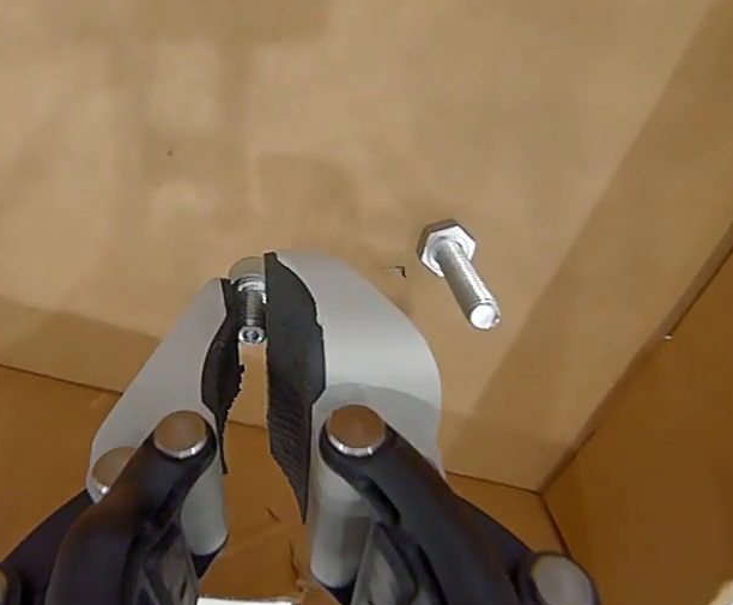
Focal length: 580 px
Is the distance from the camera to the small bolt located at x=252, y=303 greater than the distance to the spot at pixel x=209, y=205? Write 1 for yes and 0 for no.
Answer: 0
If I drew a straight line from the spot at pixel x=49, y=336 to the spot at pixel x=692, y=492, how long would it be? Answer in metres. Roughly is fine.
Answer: 0.19
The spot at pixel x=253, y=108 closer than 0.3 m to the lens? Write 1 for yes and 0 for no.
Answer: 1
